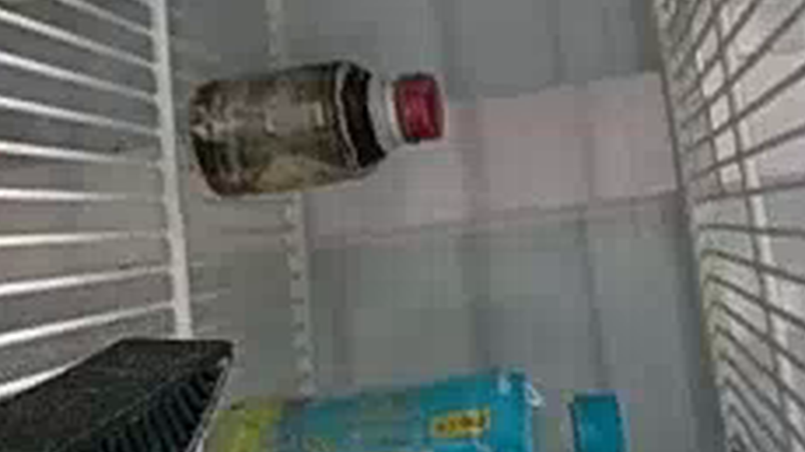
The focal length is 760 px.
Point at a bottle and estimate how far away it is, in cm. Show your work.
Pixel: (299, 127)
Edge pixels: (195, 146), (444, 104)
Size in pixels = √((444 − 195)² + (146 − 104)²) = 253 px
Real size ≈ 13.0 cm
Distance = focal length × real size / size in pixels = 760 × 13.0 / 253 = 39.1 cm
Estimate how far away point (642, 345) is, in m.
0.529
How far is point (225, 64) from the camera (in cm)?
48.2
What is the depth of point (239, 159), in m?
0.396
